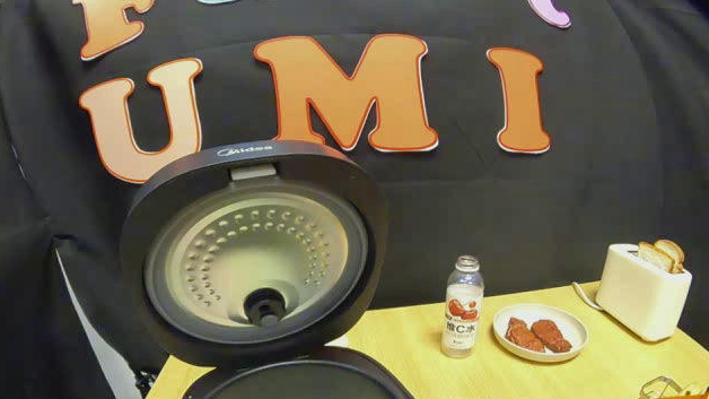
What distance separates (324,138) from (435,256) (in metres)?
0.374

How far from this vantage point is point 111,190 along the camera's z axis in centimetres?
75.7

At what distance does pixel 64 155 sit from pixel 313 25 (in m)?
0.700

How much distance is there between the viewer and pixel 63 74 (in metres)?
0.657

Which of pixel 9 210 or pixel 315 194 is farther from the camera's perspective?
pixel 9 210

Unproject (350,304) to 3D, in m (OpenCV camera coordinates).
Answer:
(-0.002, 0.122, 0.358)

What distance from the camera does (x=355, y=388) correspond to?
33.1cm

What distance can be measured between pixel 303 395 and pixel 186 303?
186 mm

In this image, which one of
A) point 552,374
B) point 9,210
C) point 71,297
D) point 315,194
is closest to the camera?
point 315,194

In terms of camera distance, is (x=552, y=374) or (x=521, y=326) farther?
(x=521, y=326)

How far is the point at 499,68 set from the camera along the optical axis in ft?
2.384

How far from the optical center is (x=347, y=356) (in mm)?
363

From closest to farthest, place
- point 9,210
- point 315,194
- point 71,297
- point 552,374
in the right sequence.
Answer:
point 315,194
point 552,374
point 9,210
point 71,297

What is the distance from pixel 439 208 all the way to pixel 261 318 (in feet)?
1.769

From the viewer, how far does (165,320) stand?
0.282 meters

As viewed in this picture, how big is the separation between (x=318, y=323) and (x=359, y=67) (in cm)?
57.9

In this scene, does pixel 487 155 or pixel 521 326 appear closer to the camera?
pixel 521 326

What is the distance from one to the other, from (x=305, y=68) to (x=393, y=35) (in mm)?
204

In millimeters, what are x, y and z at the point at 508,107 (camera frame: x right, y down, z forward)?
(350, -250, 744)

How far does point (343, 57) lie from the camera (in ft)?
2.303

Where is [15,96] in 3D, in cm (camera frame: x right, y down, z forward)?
(-84.6, -40.8, 61.7)

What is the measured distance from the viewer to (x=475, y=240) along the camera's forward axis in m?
0.799

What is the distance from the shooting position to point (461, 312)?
55.4 centimetres
